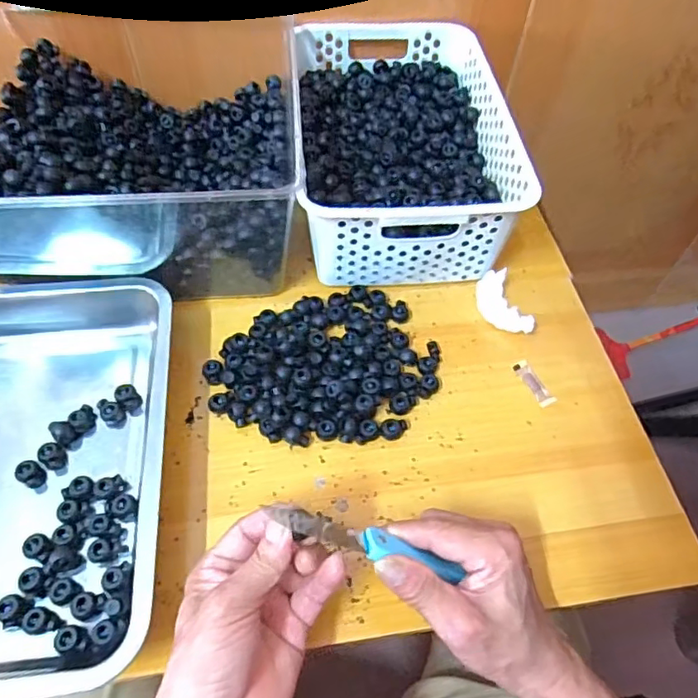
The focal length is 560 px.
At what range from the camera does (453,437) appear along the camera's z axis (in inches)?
18.47

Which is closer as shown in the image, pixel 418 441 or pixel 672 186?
pixel 418 441

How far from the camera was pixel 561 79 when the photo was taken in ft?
2.358

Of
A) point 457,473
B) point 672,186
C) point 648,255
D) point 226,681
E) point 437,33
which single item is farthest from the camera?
point 648,255

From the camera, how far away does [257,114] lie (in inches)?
24.11

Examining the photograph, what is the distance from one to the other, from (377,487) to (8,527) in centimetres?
27.9

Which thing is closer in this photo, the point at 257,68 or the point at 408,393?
the point at 408,393

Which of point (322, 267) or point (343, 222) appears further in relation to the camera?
point (322, 267)

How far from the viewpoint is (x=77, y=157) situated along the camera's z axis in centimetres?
53.1

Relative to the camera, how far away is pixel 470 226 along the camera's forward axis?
0.487 metres

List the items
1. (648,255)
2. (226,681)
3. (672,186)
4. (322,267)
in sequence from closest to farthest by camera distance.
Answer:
(226,681) < (322,267) < (672,186) < (648,255)

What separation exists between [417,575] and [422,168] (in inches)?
15.58

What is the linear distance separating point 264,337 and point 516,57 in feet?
1.577

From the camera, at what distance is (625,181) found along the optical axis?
2.879 feet

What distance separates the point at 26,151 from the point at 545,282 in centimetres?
50.8

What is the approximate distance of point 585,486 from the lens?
1.483ft

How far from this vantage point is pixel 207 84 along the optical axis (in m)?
0.681

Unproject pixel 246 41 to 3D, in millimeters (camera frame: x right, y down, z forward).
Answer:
(-122, -367, 670)

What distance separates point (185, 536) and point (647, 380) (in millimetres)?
1024

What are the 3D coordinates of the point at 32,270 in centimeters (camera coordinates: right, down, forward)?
(-27.4, -6.8, 48.5)

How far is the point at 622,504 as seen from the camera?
0.443 metres

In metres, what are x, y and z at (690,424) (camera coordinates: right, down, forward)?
(0.631, 0.140, 1.034)

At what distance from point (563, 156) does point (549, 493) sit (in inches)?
22.50
